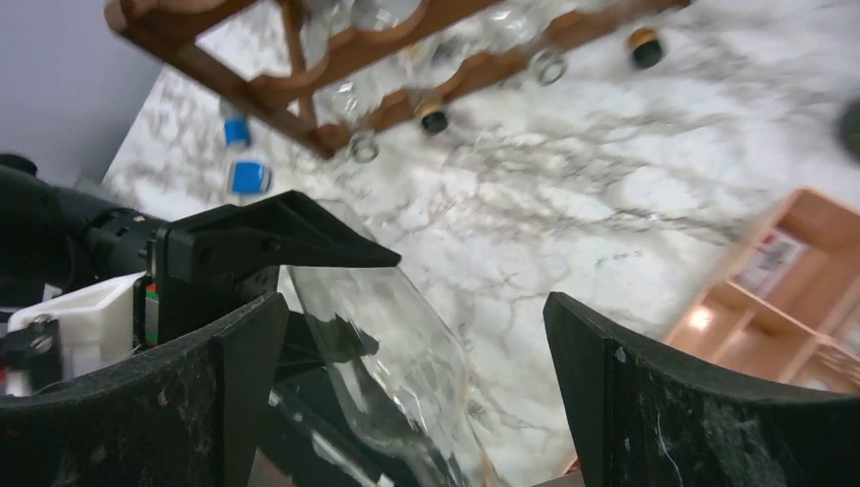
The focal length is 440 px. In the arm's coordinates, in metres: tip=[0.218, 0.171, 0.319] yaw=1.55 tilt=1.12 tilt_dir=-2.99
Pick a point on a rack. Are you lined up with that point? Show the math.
Rack: at (162, 24)
Going straight down, the gripper lands at: (534, 328)
Offset right in the image ≈ -0.216 m
Offset up in the image ≈ 0.211 m
Image right, in the arm's axes = (cos(yaw), sin(yaw)) = (cos(1.55), sin(1.55)) = (0.021, 1.000)
Image up, in the arm's axes = (-sin(yaw), cos(yaw)) = (-1.000, 0.021)
Move = offset right * image right + offset up * image up = -0.216 * (0.021, 1.000) + 0.211 * (-1.000, 0.021) = (-0.216, -0.212) m
Target = tip + move = (0.218, 0.171) + (-0.216, -0.212) = (0.002, -0.041) m
Distance to move = sqrt((-0.216)^2 + (-0.212)^2) = 0.303 m
Lined up (within 0.02 m)? 0.303 >= 0.02, so no
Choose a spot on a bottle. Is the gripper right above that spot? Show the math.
Bottle: at (514, 22)
Going straight down, the gripper lands at: (534, 328)
Offset right in the image ≈ 0.007 m (measured parallel to the ground, though from here the point appears left of the landing spot)
Offset up in the image ≈ 0.294 m
Image right, in the arm's axes = (cos(yaw), sin(yaw)) = (cos(1.55), sin(1.55)) = (0.021, 1.000)
Image up, in the arm's axes = (-sin(yaw), cos(yaw)) = (-1.000, 0.021)
Move = offset right * image right + offset up * image up = 0.007 * (0.021, 1.000) + 0.294 * (-1.000, 0.021) = (-0.294, 0.013) m
Target = tip + move = (0.218, 0.171) + (-0.294, 0.013) = (-0.076, 0.184) m
Distance to move = sqrt((-0.294)^2 + 0.013^2) = 0.294 m
Lined up (within 0.02 m)? 0.294 >= 0.02, so no
